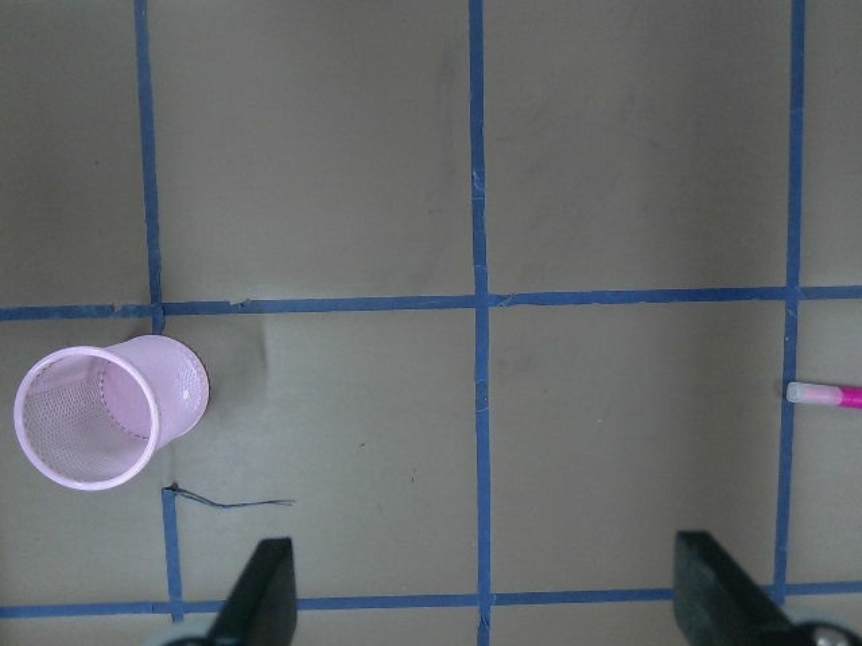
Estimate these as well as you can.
The pink pen at pixel (800, 393) lies to the gripper's right.
Counting only the direction the gripper points, the pink pen at pixel (800, 393) is ahead of the jaw tips by 31.9 cm.
